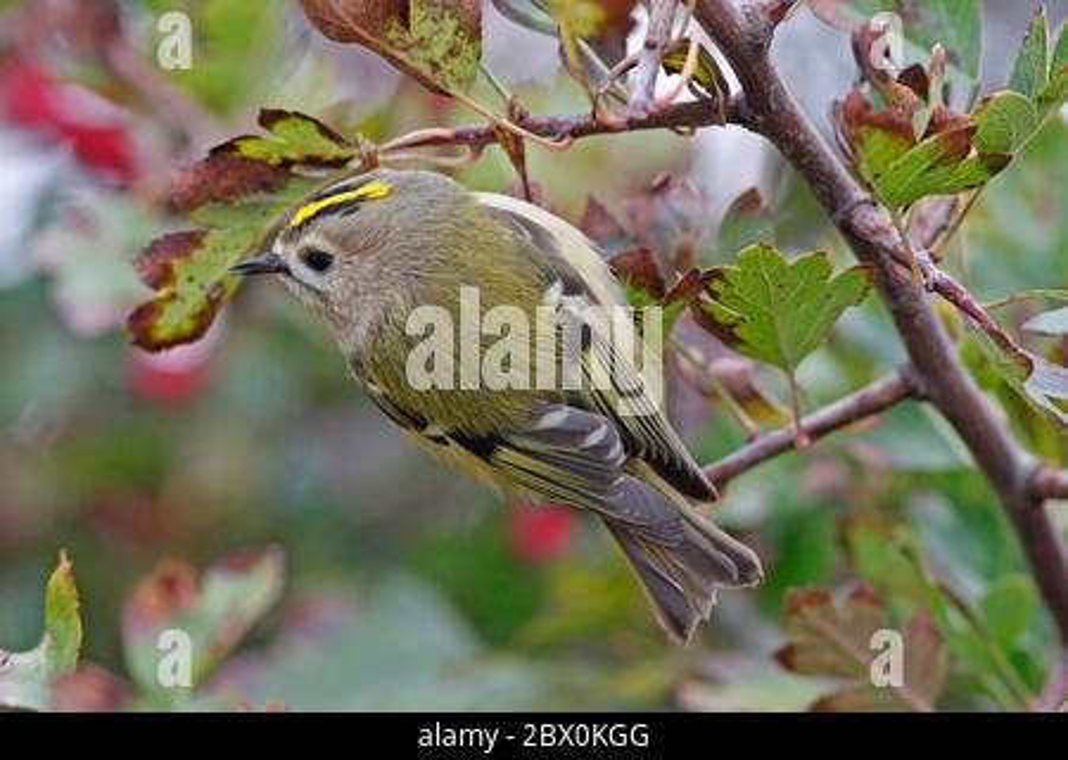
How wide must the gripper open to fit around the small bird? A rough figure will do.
39mm.
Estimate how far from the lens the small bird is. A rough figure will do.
415mm.
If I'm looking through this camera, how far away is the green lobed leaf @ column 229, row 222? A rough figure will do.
390mm.
